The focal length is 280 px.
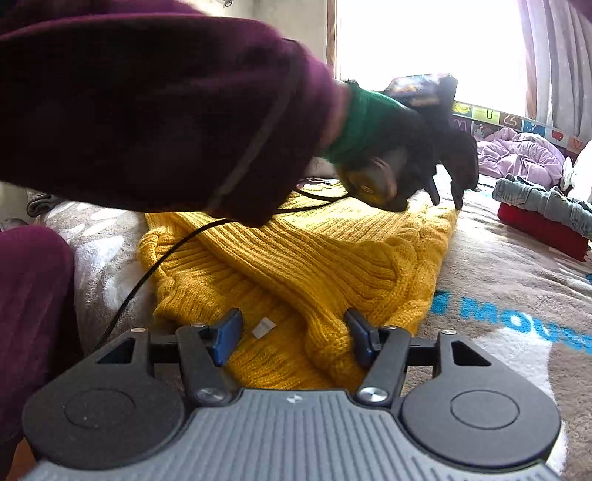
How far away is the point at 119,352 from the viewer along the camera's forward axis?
0.235ft

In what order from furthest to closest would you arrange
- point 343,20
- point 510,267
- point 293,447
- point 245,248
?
point 343,20 > point 510,267 > point 245,248 > point 293,447

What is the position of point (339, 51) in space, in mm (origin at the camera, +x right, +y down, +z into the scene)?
(375, -1592, 1770)

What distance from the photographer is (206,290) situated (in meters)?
0.176

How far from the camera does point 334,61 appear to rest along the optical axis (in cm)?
180.1

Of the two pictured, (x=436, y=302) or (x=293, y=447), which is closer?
(x=293, y=447)

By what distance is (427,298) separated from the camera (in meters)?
0.163

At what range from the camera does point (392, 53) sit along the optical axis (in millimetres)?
1567

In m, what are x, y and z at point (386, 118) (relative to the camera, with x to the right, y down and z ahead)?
(0.075, -0.106, 0.195)

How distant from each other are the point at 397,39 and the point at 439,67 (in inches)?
15.32

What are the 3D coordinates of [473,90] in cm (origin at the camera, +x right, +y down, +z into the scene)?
(124.0, -109.3, 134.3)

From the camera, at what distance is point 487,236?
1.076 feet

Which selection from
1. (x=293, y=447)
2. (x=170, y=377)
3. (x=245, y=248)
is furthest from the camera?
(x=245, y=248)

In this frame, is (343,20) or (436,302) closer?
(436,302)

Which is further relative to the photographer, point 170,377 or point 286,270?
point 286,270

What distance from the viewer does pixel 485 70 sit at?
1225mm

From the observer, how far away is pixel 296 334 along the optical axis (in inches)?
5.81

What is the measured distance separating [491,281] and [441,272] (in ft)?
0.185

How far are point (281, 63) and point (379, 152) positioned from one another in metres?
0.109

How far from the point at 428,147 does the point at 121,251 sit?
32.8cm

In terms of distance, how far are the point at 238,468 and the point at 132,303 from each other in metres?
0.188

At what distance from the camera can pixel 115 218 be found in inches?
13.33

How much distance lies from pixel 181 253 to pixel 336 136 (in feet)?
0.507
